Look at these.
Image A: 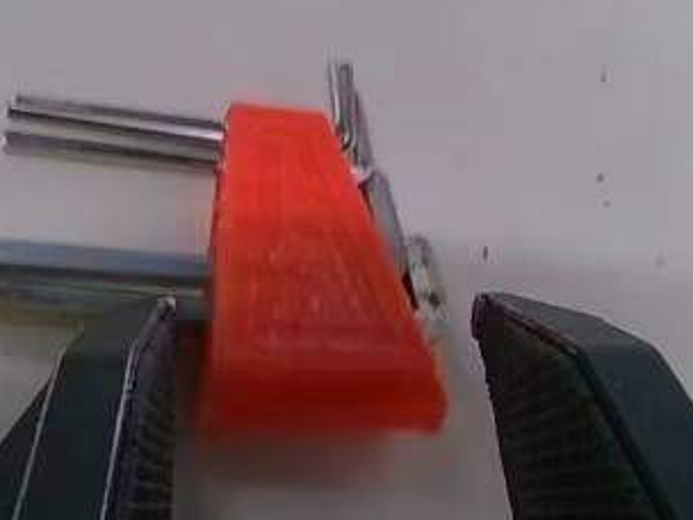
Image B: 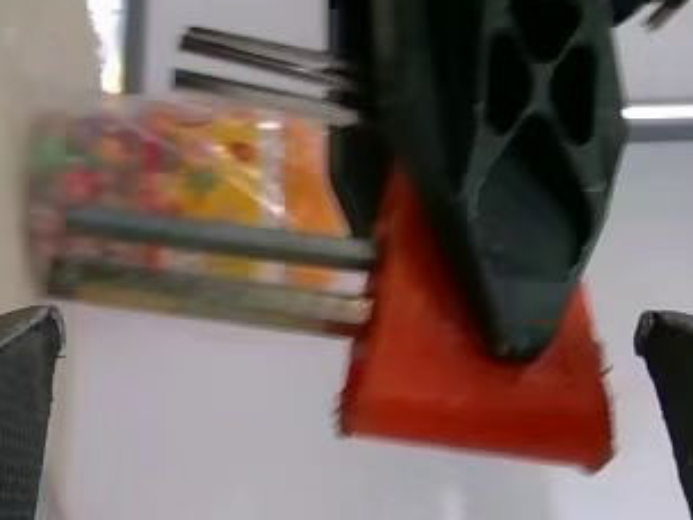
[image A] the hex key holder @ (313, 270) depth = 4.0 inches
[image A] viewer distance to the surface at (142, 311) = 3.8 inches
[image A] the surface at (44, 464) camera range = 2.7 inches
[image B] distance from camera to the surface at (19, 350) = 3.3 inches
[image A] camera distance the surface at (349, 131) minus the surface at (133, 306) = 1.2 inches
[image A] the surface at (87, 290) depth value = 3.9 inches
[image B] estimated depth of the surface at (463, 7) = 3.9 inches
